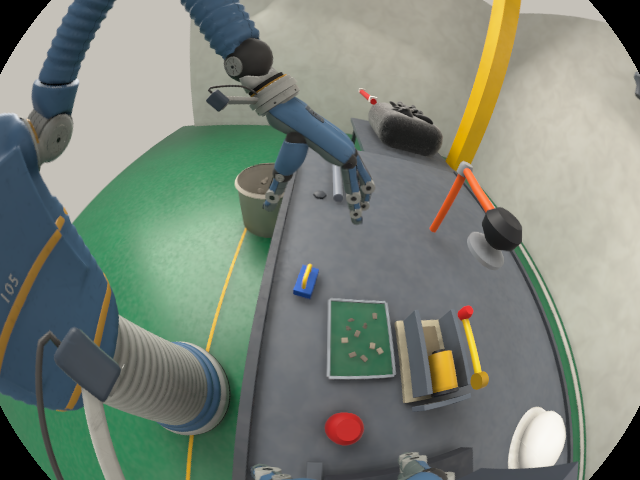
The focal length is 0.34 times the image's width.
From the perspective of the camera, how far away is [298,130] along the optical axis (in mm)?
305

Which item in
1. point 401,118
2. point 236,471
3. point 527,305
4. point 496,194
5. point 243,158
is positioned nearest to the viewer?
point 236,471

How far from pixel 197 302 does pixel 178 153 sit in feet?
9.958

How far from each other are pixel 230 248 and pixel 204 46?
179.04 inches

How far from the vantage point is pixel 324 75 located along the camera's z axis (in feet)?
11.379

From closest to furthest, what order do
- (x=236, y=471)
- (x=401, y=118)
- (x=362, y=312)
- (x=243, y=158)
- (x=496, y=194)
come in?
(x=236, y=471) < (x=362, y=312) < (x=401, y=118) < (x=243, y=158) < (x=496, y=194)

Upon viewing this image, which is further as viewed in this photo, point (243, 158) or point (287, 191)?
point (243, 158)

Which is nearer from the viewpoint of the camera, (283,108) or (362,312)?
(283,108)

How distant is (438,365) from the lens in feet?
1.313

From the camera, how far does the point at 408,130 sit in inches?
76.59

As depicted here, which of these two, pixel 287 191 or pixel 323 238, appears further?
pixel 287 191

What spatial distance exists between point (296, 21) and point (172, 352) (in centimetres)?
500.4

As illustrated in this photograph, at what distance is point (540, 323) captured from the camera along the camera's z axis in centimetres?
57.7

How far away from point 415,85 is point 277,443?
17.221 feet

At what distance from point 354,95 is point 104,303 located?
480.1cm

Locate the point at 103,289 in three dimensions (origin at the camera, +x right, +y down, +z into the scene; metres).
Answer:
(-0.560, 0.128, 0.351)

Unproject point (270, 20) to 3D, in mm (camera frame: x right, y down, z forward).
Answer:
(-950, -4211, 2559)

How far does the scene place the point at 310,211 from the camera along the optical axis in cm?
88.2

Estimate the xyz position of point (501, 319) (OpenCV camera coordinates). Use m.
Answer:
(0.708, 0.310, 0.598)

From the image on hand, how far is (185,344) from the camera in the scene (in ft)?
3.283

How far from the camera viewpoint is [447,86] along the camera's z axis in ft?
10.824

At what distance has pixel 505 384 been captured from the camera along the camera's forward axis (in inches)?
16.40

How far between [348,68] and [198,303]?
4.561 meters
